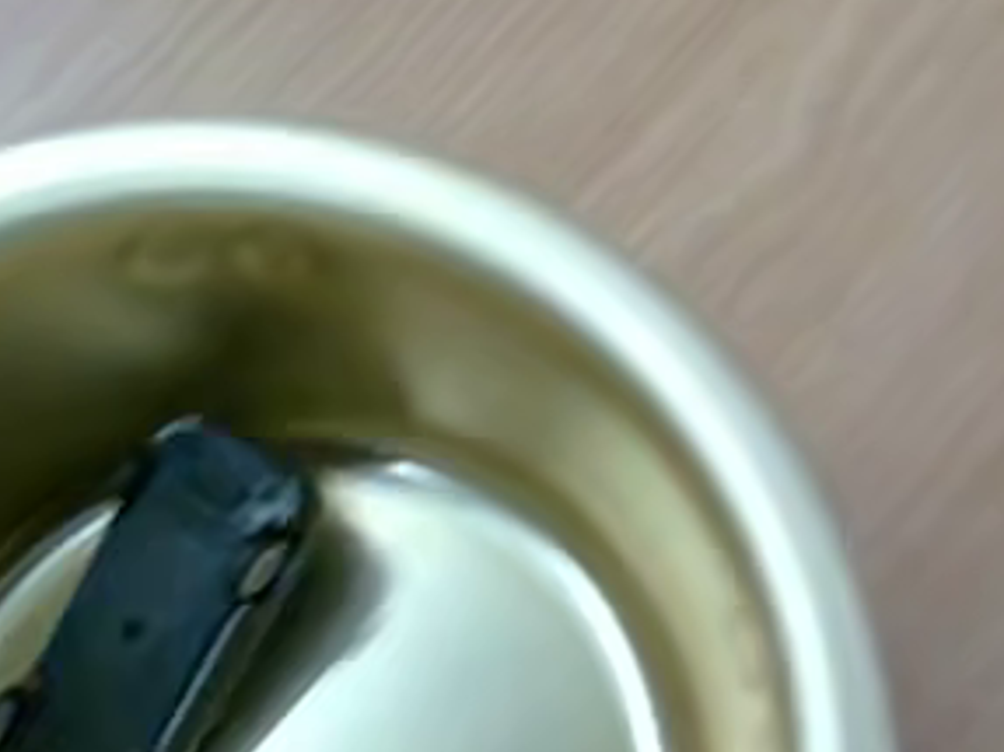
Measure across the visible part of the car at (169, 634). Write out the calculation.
Physical size ≈ 2.8 cm
Opposite edges: (80, 584), (244, 677)
Apparent size = sqrt((244 - 80)^2 + (677 - 584)^2) = 189 px
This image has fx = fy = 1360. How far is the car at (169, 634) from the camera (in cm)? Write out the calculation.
Depth = focal length * physical size / apparent size = 1360 * 2.8 / 189 = 20.1 cm
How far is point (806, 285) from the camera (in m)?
0.24
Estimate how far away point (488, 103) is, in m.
0.25
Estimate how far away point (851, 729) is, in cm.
14.6
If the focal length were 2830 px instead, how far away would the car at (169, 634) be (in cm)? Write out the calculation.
Depth = focal length * physical size / apparent size = 2830 * 2.8 / 189 = 41.9 cm
